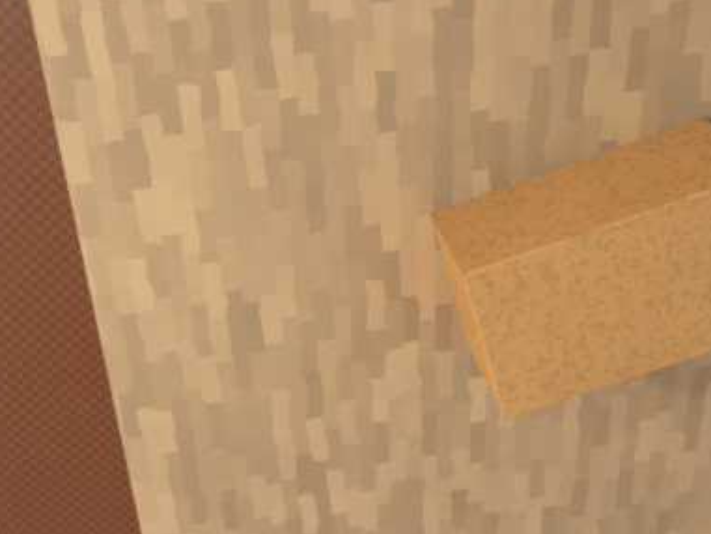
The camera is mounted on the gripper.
I'd like the distance from the camera to the surface at (161, 441). [cm] A rough figure will do. Write numbers in words.
forty-nine centimetres

Estimate how far from the lens the surface at (316, 176) is. [cm] A rough figure will do. Write numbers in words.
forty-three centimetres

Is it the box near (616, 266) or the surface at (71, 484) that's farther from the camera?
the surface at (71, 484)

What's the z-distance of the surface at (691, 441) from the camera, in cm? A rough figure will do. Write numbers in words.
fifty-four centimetres

Find the depth of the surface at (402, 471). [cm] A rough figure will do. Write numbers in words.
fifty-two centimetres

